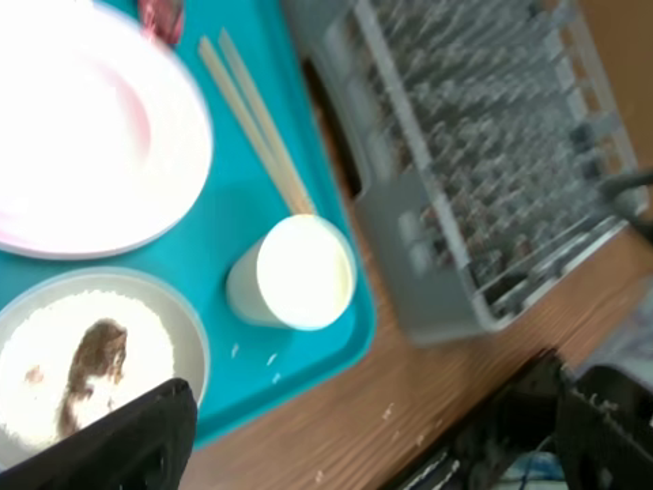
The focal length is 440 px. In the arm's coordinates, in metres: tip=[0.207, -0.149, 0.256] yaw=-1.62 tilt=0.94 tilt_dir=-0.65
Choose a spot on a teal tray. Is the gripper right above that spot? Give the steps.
Teal tray: pixel (191, 257)
Going straight down, the gripper lands at: (135, 376)
Gap right in the image ≈ 0.028 m
Gap up in the image ≈ 0.088 m
Image right, in the arm's axes = (cos(yaw), sin(yaw)) = (cos(-1.62), sin(-1.62)) = (-0.049, -0.999)
Image up, in the arm's axes = (-sin(yaw), cos(yaw)) = (0.999, -0.049)
Move = gap right × image right + gap up × image up = 0.028 × (-0.049, -0.999) + 0.088 × (0.999, -0.049) = (0.087, -0.032) m
Target = tip + move = (0.207, -0.149) + (0.087, -0.032) = (0.294, -0.181) m
Length of the move = √(0.087² + (-0.032)²) = 0.093 m
Lined up (within 0.02 m)? 0.093 ≥ 0.02, so no
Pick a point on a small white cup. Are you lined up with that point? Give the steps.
Small white cup: pixel (290, 281)
Going straight down, the gripper lands at: (135, 376)
Gap right in the image ≈ 0.074 m
Gap up in the image ≈ 0.065 m
Image right, in the arm's axes = (cos(yaw), sin(yaw)) = (cos(-1.62), sin(-1.62)) = (-0.049, -0.999)
Image up, in the arm's axes = (-sin(yaw), cos(yaw)) = (0.999, -0.049)
Move = gap right × image right + gap up × image up = 0.074 × (-0.049, -0.999) + 0.065 × (0.999, -0.049) = (0.061, -0.077) m
Target = tip + move = (0.207, -0.149) + (0.061, -0.077) = (0.268, -0.226) m
Length of the move = √(0.061² + (-0.077)²) = 0.098 m
Lined up (within 0.02 m)? 0.098 ≥ 0.02, so no
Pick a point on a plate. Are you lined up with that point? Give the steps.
Plate: pixel (79, 143)
Going straight down, the gripper lands at: (135, 376)
Gap right in the image ≈ -0.058 m
Gap up in the image ≈ 0.156 m
Image right, in the arm's axes = (cos(yaw), sin(yaw)) = (cos(-1.62), sin(-1.62)) = (-0.049, -0.999)
Image up, in the arm's axes = (-sin(yaw), cos(yaw)) = (0.999, -0.049)
Move = gap right × image right + gap up × image up = -0.058 × (-0.049, -0.999) + 0.156 × (0.999, -0.049) = (0.159, 0.050) m
Target = tip + move = (0.207, -0.149) + (0.159, 0.050) = (0.366, -0.099) m
Length of the move = √(0.159² + 0.050²) = 0.167 m
Lined up (within 0.02 m)? 0.167 ≥ 0.02, so no
